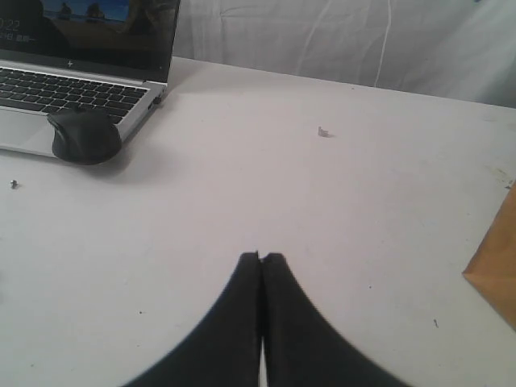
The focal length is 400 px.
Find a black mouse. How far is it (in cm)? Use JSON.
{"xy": [85, 135], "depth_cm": 40.8}
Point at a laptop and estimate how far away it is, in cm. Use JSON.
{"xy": [76, 76], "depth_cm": 56.3}
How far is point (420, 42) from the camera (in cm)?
69.4
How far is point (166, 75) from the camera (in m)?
0.58
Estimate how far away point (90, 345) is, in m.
0.27
